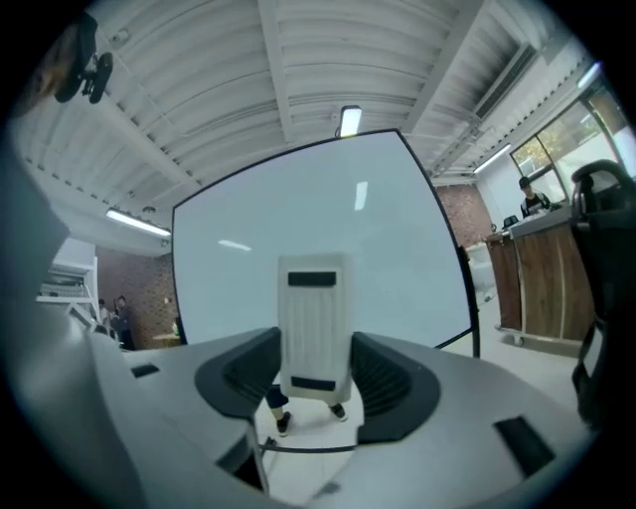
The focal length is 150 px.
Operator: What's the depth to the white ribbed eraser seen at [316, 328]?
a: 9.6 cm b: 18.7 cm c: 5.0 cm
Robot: a
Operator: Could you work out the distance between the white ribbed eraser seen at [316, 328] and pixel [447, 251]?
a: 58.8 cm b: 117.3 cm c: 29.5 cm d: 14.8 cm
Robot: a
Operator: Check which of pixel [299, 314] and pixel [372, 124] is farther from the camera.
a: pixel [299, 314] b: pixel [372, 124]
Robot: b
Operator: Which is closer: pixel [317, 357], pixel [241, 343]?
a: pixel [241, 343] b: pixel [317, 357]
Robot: a
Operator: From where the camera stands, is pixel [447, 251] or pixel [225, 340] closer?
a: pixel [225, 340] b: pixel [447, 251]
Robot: a
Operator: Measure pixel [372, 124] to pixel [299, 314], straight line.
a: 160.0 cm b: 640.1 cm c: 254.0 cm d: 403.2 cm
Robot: c
